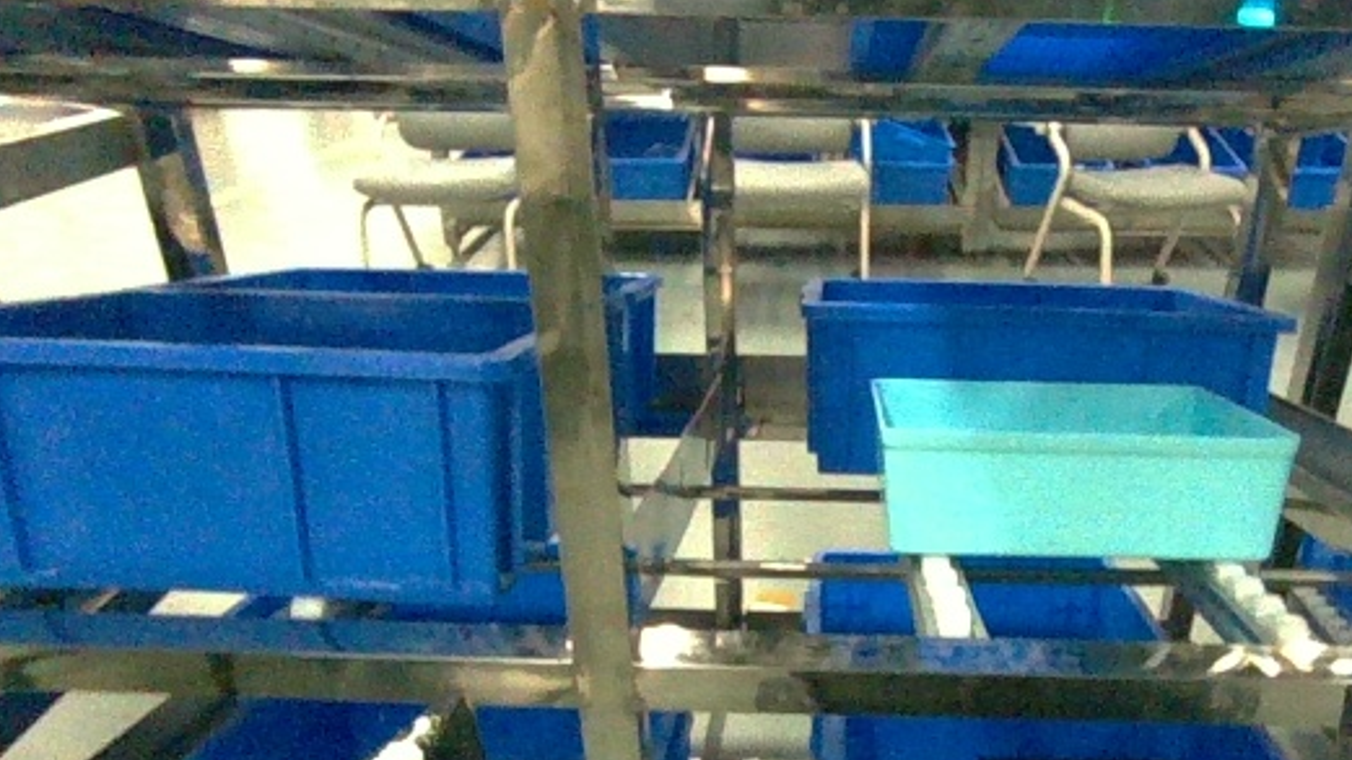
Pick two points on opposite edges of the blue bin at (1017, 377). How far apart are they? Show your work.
True span ≈ 45.6 cm
Edges: (808, 377), (1267, 377)
Span in pixels = 1267 - 808 = 459 px
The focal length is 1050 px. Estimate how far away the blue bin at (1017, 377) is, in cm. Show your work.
Distance from the camera = focal length × true span / span in pixels = 1050 × 45.6 / 459 = 104.3 cm
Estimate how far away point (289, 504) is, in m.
0.691
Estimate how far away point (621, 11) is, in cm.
49.6
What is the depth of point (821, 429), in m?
1.070
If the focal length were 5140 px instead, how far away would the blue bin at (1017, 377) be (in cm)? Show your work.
Distance from the camera = focal length × true span / span in pixels = 5140 × 45.6 / 459 = 510.6 cm
